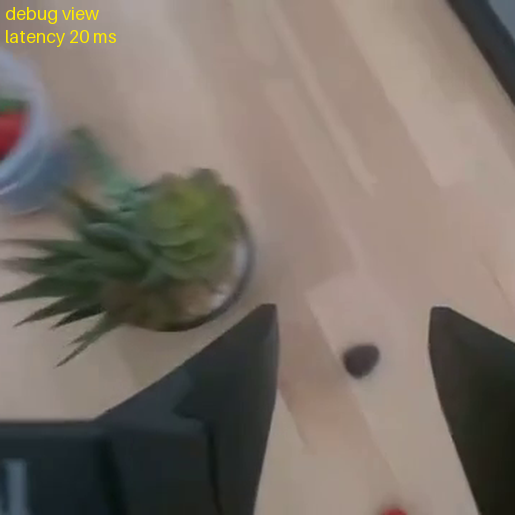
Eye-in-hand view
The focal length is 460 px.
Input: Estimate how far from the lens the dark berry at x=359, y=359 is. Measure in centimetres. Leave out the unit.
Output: 34.6
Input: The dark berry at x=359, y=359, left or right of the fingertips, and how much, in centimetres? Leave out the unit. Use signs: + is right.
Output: +2.3
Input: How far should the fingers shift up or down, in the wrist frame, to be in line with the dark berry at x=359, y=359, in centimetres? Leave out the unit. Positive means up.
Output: -13.8
